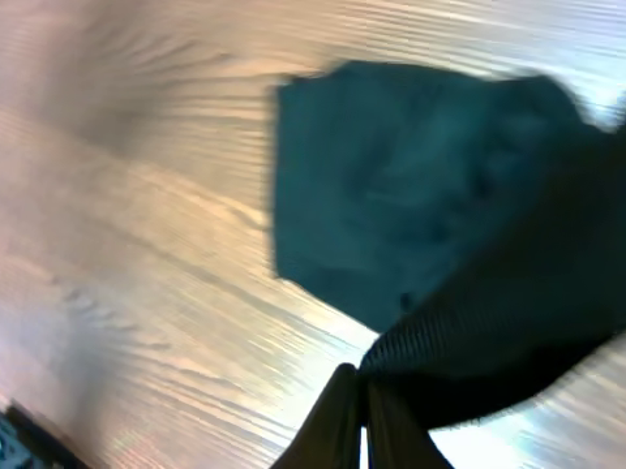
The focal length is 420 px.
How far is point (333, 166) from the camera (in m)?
0.32
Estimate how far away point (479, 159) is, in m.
0.28
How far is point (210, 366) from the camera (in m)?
0.40
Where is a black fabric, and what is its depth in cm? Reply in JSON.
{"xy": [498, 228], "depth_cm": 27.6}
